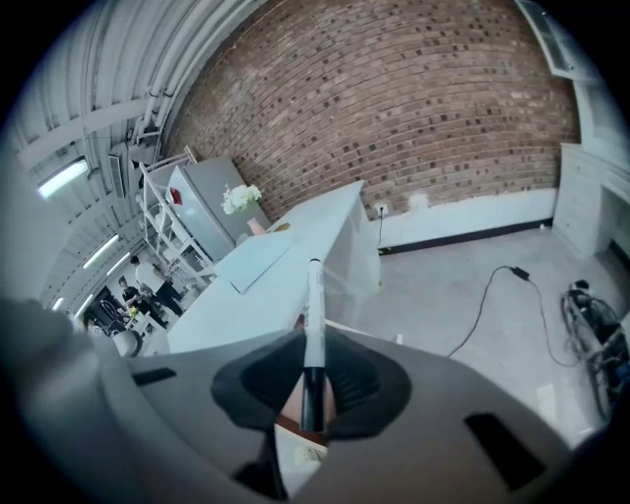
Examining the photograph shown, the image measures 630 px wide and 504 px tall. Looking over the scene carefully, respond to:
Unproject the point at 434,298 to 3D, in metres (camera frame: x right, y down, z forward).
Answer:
(0.787, 0.289, 0.824)

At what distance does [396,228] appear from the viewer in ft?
3.96

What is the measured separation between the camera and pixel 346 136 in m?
0.91

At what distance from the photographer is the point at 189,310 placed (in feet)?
1.74

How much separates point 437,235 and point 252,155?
6.057 feet

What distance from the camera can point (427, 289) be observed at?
90.1 cm

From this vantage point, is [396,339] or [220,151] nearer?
[396,339]

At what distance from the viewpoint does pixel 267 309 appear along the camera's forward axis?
0.31m

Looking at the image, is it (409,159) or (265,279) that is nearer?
(265,279)

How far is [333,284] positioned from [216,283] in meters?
0.77

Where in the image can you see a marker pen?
[315,300]

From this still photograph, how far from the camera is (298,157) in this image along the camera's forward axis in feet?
3.69

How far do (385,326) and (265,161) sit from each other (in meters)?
1.66

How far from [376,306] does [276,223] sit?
0.94m

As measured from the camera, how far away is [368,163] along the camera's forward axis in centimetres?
98.9

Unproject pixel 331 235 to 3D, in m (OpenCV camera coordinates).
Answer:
(0.046, -0.061, 0.456)

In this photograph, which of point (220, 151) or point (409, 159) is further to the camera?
point (220, 151)

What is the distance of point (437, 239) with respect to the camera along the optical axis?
1102mm
